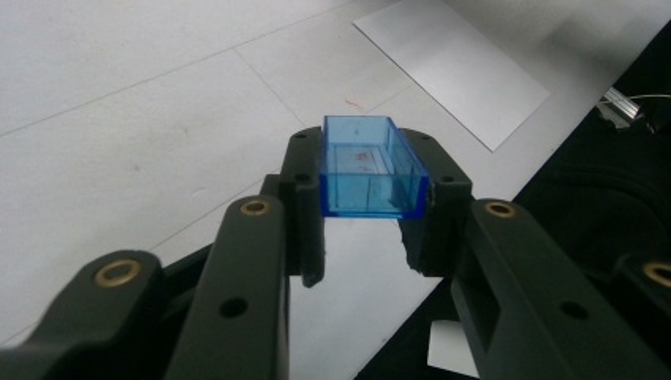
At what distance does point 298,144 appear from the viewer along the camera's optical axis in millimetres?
107

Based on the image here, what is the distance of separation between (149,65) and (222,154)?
0.08 meters

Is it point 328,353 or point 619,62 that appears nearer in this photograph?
point 328,353

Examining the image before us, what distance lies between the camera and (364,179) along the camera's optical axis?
9.0 centimetres

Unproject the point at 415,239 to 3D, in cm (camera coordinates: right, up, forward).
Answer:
(2.3, -1.4, 9.8)

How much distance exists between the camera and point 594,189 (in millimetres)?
254

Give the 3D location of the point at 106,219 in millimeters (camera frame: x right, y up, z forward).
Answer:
(-109, -14, 163)

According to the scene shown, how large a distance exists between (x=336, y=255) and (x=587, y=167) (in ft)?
0.73

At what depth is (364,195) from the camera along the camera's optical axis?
0.09m

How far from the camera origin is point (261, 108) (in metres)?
0.21

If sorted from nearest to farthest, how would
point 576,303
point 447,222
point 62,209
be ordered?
1. point 576,303
2. point 447,222
3. point 62,209

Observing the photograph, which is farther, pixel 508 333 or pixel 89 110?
pixel 89 110

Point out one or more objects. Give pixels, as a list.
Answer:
- clear blue cap (369,165)

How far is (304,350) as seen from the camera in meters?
0.16

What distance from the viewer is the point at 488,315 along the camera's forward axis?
0.257ft

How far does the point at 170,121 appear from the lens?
19.5cm

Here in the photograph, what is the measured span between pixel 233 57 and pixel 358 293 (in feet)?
0.56

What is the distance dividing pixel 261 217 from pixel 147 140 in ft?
0.47
